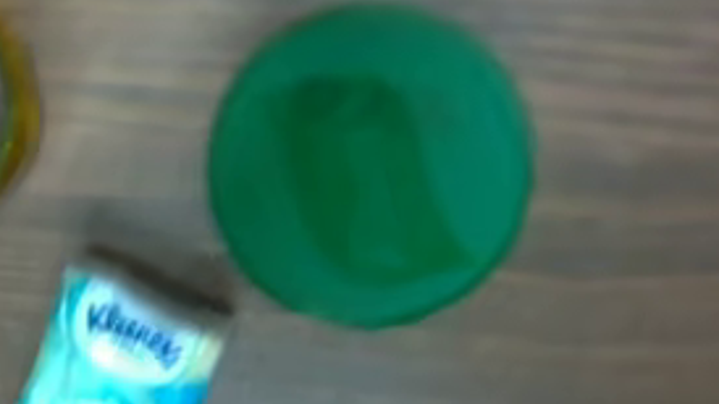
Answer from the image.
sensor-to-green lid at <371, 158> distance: 17.2 cm.
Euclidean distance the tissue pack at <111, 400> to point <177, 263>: 4.7 cm.
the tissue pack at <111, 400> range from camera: 23.6 cm.
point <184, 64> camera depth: 24.9 cm.
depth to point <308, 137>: 17.1 cm.
